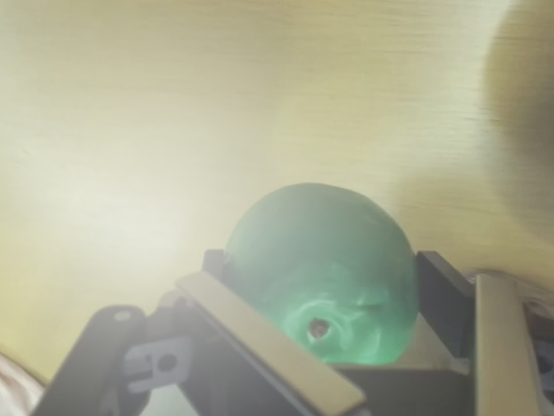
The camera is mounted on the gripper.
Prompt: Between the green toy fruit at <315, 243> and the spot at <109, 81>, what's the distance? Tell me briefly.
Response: Roughly 19.7 cm.

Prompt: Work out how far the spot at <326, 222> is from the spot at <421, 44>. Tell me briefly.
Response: 16.2 cm

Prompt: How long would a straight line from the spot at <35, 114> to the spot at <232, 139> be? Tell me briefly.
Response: Straight line: 13.5 cm.

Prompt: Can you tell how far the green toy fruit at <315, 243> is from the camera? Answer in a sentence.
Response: That's 13.4 cm.

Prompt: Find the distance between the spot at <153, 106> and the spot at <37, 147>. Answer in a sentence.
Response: They're about 9.3 cm apart.

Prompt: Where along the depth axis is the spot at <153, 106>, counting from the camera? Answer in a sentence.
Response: I'd say 27.0 cm.

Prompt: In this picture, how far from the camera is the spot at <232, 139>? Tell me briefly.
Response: Maybe 28.1 cm.

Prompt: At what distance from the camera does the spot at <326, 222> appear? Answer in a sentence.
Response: I'd say 13.9 cm.

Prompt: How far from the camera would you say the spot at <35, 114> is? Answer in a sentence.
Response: That's 27.5 cm.

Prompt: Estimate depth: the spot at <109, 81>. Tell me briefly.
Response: Estimated at 26.2 cm.

